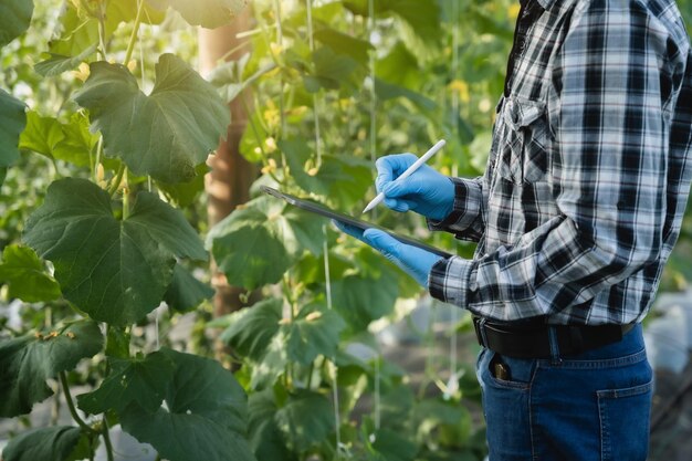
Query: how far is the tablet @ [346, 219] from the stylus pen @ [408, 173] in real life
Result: ~0.16 metres
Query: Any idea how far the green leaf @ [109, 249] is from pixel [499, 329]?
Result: ~0.53 metres
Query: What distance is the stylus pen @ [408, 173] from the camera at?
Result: ~1.78 metres
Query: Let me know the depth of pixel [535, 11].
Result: ~1.66 metres
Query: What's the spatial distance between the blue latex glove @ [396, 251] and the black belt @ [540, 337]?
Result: ~0.21 metres
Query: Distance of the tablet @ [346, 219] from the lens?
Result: ~1.66 metres
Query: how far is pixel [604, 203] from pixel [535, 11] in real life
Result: ~0.29 metres
